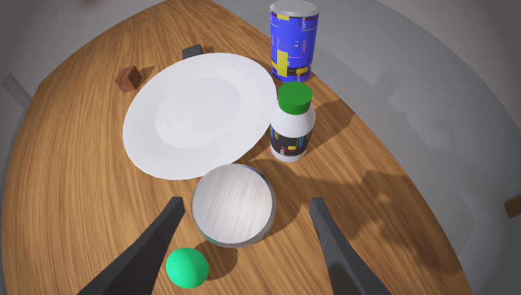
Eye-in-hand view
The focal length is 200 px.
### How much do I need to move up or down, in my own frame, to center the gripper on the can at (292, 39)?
14.4 centimeters up

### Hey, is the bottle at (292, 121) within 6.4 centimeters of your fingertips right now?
no

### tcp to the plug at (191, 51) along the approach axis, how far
approx. 25.7 centimeters

